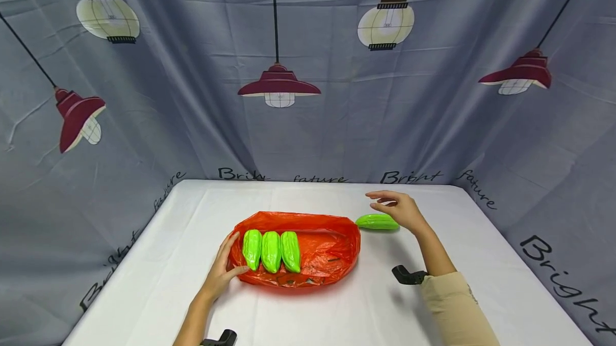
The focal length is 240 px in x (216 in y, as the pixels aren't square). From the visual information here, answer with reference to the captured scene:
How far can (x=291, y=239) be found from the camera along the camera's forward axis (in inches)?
23.37

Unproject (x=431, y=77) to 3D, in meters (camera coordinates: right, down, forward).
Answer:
(0.310, -0.264, 0.615)

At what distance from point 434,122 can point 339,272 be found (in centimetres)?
52.8

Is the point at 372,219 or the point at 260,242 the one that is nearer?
the point at 260,242

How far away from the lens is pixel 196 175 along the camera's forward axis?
0.825m

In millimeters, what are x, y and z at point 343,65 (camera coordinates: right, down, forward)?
(83, -283, 572)

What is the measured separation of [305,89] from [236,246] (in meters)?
0.452

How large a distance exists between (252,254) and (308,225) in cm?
16.3

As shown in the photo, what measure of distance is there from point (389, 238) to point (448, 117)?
412 mm

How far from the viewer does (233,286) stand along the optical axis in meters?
0.535

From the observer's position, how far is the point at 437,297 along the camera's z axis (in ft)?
1.362

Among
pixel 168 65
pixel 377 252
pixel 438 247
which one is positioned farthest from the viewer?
pixel 377 252

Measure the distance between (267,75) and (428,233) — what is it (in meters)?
0.515

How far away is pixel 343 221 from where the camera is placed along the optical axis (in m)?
0.603

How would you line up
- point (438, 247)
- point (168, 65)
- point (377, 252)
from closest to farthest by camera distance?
point (438, 247)
point (168, 65)
point (377, 252)

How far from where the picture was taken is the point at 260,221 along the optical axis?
24.47 inches

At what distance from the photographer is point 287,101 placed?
0.620 meters

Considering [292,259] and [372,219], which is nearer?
[292,259]

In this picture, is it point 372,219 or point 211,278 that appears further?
point 372,219

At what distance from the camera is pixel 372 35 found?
1.751 ft

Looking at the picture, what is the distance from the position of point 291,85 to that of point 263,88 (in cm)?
7.0

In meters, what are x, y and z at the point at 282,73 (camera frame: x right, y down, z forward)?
(-0.062, -0.263, 0.572)

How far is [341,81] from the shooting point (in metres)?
0.600
